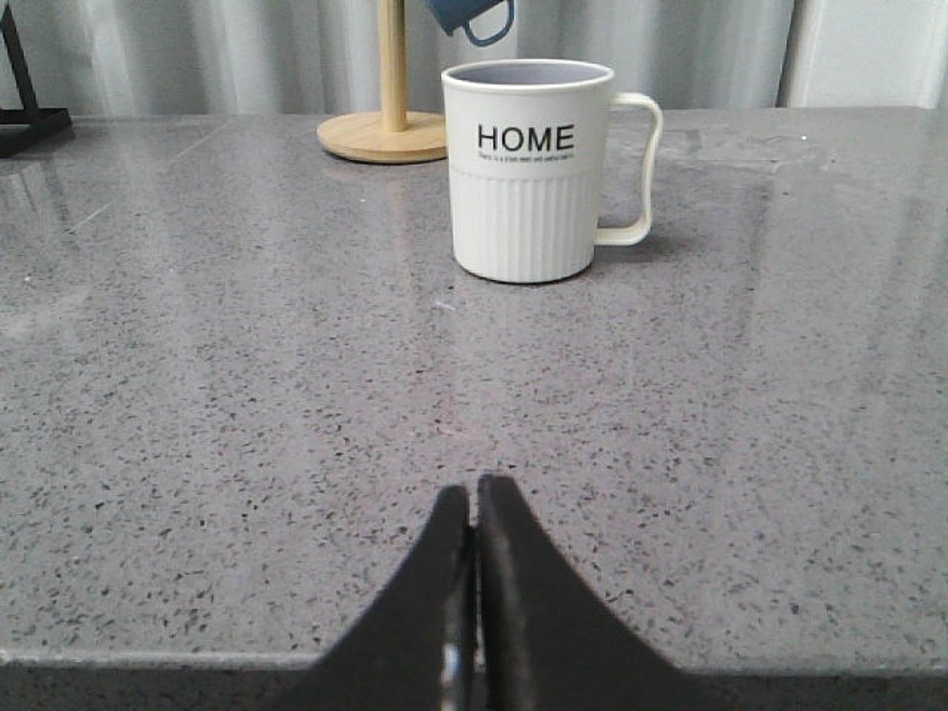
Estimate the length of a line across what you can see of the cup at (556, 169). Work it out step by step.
Actual size ≈ 11.1 cm
Edges: (549, 59), (563, 278)
Apparent size = √((563 − 549)² + (278 − 59)²) = 219 px
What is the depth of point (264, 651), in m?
0.172
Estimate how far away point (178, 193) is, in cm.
49.5
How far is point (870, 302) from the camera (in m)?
0.334
